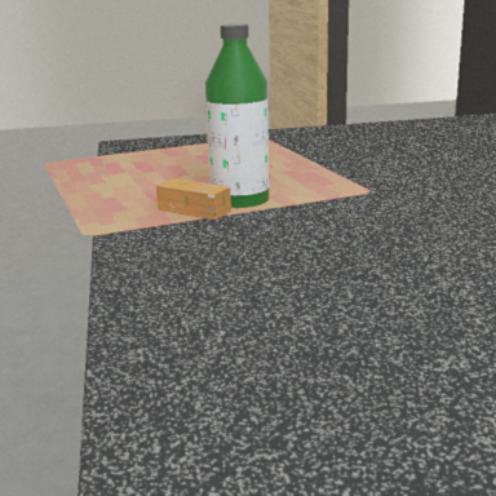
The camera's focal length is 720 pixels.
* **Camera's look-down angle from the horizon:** 21°
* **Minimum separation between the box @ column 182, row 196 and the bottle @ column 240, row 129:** 1.0 cm
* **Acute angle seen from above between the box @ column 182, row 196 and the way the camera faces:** 58°
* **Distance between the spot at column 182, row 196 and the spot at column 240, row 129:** 9.5 cm
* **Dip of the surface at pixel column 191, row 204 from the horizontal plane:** 90°
